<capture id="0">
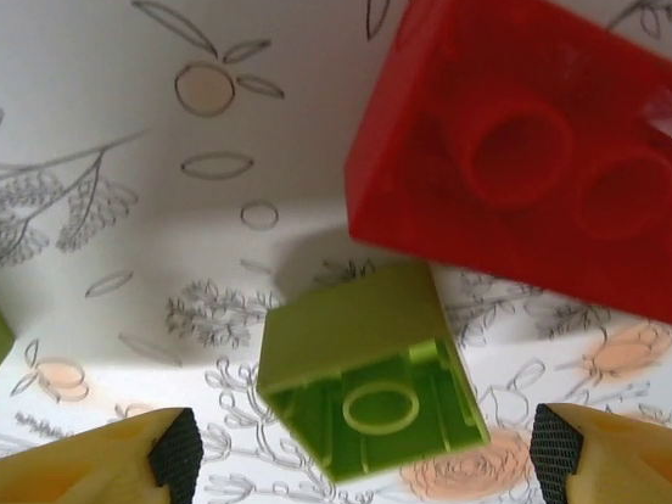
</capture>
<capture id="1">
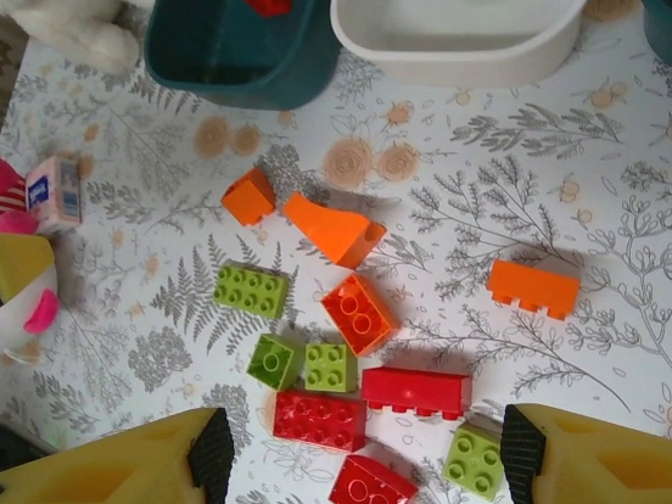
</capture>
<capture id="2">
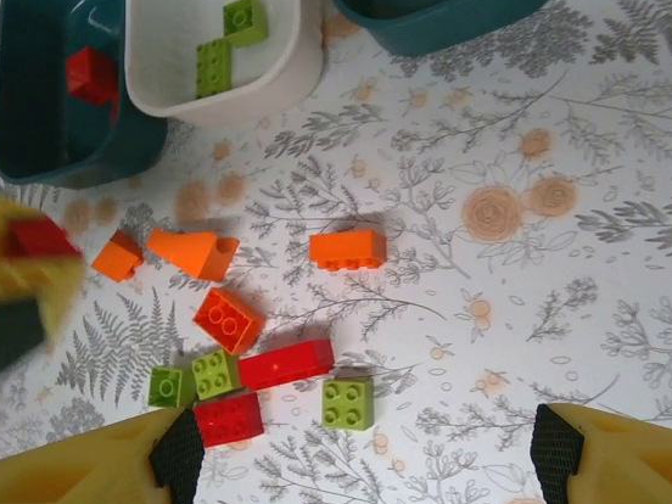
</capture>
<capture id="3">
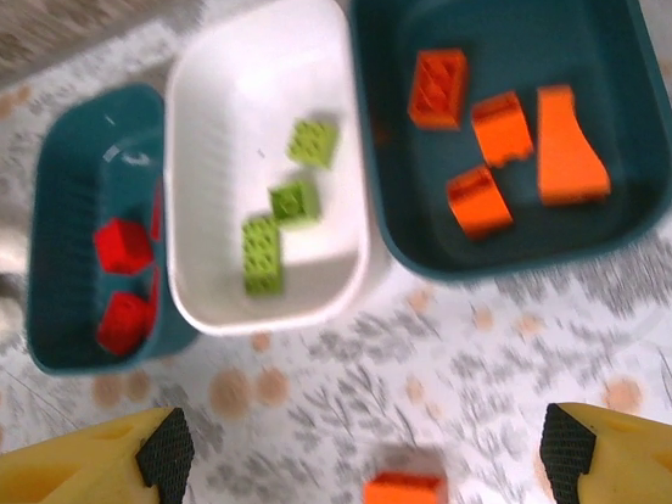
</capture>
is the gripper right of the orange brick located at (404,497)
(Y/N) N
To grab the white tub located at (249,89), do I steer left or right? left
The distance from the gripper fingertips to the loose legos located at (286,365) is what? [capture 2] ~24.9 centimeters
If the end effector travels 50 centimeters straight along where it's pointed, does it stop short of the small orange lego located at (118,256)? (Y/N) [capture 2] N
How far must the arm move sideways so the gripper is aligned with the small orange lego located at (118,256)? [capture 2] 21.3 centimeters to the left
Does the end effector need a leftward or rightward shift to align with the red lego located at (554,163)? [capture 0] right
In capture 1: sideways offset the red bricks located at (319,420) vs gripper 2.8 centimeters to the left
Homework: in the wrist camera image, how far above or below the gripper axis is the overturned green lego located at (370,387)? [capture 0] 1.6 centimeters up
